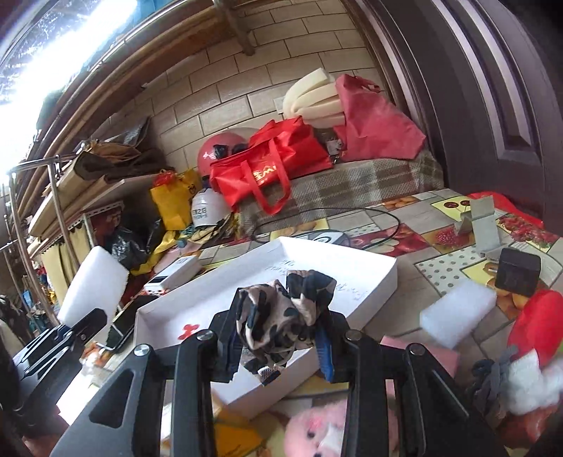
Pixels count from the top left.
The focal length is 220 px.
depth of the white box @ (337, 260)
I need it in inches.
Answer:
12.2 in.
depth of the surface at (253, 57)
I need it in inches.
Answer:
32.1 in.
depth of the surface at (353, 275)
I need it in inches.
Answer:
11.3 in.
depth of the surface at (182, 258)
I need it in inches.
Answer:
20.4 in.
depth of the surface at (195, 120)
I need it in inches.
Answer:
37.7 in.
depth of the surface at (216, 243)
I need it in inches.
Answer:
30.9 in.
